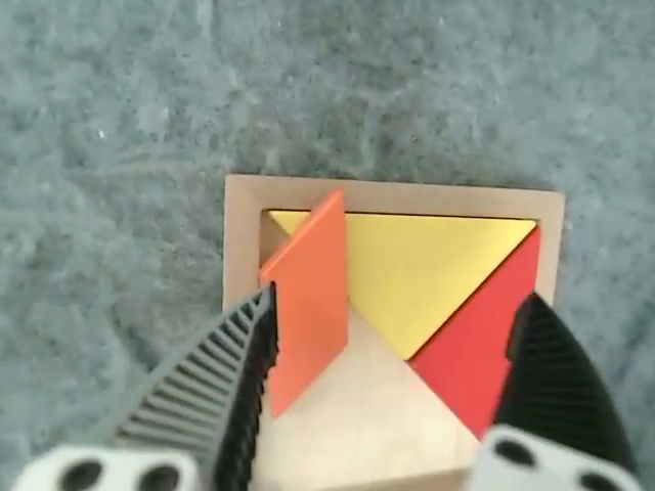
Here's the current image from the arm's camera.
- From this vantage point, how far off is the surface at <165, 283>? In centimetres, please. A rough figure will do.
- about 13 cm
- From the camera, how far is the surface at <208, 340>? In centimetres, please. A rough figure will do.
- about 10 cm
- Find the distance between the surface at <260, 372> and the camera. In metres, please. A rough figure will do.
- about 0.11 m
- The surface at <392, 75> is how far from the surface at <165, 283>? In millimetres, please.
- about 91 mm
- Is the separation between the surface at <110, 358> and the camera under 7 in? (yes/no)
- yes
